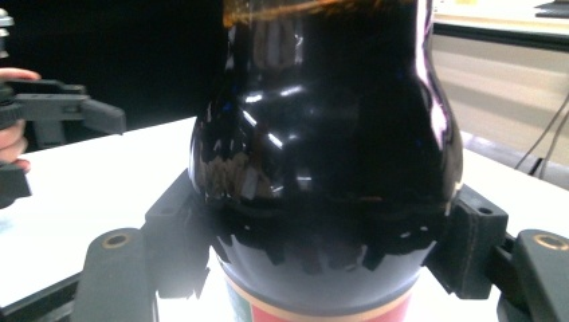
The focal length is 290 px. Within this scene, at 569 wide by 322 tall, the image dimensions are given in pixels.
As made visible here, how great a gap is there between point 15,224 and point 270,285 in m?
0.346

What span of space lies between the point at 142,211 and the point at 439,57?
1.477m

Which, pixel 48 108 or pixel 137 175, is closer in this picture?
pixel 48 108

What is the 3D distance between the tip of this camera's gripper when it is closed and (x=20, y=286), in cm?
26.3

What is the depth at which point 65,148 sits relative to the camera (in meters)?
0.420

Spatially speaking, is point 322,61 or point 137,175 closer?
point 322,61

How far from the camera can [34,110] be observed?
0.776ft

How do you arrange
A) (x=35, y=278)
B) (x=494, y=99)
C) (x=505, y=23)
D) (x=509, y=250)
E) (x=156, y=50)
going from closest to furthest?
1. (x=509, y=250)
2. (x=35, y=278)
3. (x=156, y=50)
4. (x=505, y=23)
5. (x=494, y=99)

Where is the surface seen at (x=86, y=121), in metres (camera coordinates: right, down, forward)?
(-0.176, -0.035, 0.258)

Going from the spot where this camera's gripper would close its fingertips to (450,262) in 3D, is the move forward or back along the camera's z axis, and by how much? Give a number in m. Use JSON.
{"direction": "back", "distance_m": 0.035}

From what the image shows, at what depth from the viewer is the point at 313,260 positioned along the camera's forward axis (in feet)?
0.188

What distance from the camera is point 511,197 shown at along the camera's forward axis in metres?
0.360

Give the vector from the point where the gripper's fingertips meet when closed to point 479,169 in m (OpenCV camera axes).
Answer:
(0.270, 0.006, 0.301)

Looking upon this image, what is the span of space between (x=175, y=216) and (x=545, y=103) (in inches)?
57.97

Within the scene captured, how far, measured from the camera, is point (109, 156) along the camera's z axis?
1.306 feet

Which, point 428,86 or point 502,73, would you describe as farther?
point 502,73

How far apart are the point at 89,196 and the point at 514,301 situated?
374 millimetres

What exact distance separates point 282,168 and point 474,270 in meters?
0.058

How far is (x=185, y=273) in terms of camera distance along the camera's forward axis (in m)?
0.071

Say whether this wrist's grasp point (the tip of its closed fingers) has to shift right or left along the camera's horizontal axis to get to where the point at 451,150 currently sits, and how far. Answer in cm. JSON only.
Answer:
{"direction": "right", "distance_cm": 2.3}

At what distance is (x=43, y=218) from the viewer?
295 millimetres

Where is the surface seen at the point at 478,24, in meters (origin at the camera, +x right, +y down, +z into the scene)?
(0.767, -0.536, 1.142)

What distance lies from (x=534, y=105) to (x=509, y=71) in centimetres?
16.3

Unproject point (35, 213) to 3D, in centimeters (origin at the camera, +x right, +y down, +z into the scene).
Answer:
(-25.8, 5.5, 30.1)

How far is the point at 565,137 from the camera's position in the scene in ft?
3.568

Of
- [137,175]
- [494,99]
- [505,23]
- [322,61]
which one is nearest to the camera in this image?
[322,61]

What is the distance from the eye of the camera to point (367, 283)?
6.2 centimetres
